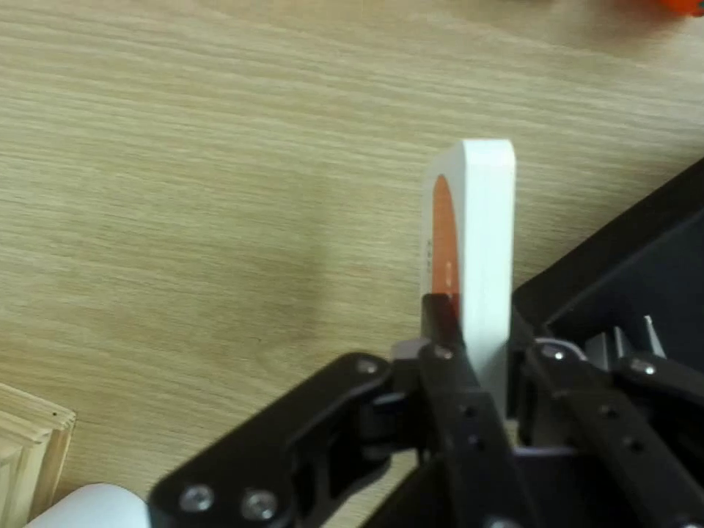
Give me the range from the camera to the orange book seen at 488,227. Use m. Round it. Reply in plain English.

In camera coordinates, the orange book seen at 488,227 has a depth of 0.14 m.

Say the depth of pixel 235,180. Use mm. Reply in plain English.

The range from the camera to pixel 235,180 is 294 mm.

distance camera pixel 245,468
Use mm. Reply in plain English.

From where the picture was taken, pixel 245,468 is about 90 mm away.

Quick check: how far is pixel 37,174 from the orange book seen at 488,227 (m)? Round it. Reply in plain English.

The actual distance between pixel 37,174 and the orange book seen at 488,227 is close to 0.27 m.

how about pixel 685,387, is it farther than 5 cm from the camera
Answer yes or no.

Yes.

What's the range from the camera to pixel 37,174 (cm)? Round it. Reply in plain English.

From where the picture was taken, pixel 37,174 is about 31 cm away.

